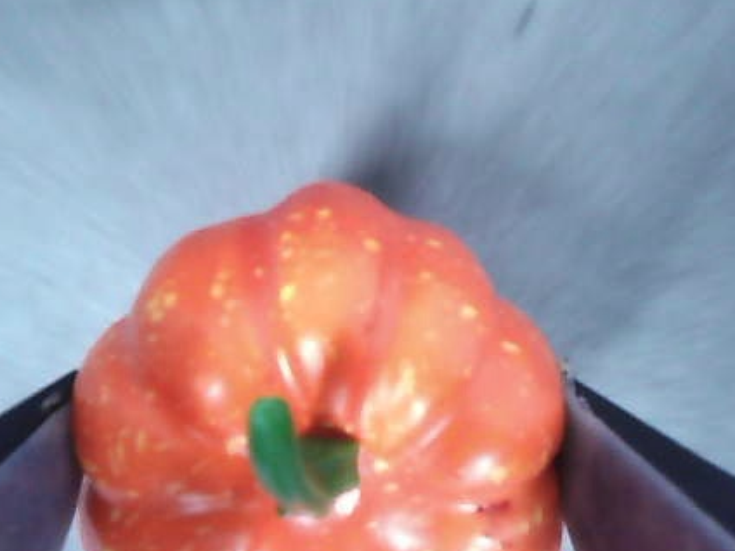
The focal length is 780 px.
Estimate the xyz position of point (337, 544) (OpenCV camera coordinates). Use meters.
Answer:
(-0.004, 0.033, 0.098)

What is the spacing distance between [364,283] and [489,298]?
2.1 cm

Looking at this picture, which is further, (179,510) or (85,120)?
(85,120)

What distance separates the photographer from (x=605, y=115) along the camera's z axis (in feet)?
0.647

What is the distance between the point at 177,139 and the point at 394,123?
0.056 m

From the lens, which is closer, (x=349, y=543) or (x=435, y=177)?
(x=349, y=543)

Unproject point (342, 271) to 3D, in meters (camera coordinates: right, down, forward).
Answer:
(-0.003, -0.001, 0.100)

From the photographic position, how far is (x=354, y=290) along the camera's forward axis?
0.098 metres

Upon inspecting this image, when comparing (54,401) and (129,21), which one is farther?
(129,21)

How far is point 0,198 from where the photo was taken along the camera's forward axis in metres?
0.200

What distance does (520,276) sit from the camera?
0.669 ft

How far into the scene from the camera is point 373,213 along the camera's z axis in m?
0.111

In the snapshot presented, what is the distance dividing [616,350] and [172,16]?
142 mm

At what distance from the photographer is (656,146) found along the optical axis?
0.651 feet

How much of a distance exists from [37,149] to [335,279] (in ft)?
0.435

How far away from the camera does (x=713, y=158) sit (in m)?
0.199

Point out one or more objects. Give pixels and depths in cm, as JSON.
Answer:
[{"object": "pumpkin", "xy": [319, 453], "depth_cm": 9.1}]

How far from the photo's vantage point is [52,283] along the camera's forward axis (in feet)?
0.668
